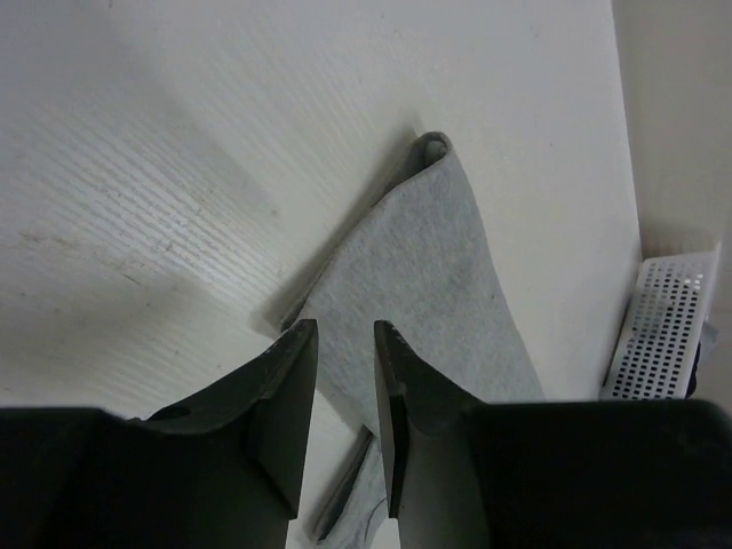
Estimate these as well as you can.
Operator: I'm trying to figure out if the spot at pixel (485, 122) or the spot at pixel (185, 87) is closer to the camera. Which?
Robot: The spot at pixel (185, 87).
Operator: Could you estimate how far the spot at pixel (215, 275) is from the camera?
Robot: 169 millimeters.
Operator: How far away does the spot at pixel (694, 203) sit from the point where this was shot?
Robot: 670 millimeters.
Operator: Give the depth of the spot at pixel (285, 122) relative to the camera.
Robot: 182 millimeters.
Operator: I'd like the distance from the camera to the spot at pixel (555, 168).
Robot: 407 millimeters.
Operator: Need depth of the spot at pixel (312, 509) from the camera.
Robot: 231 millimeters.
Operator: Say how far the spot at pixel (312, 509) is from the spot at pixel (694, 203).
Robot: 733 millimeters.
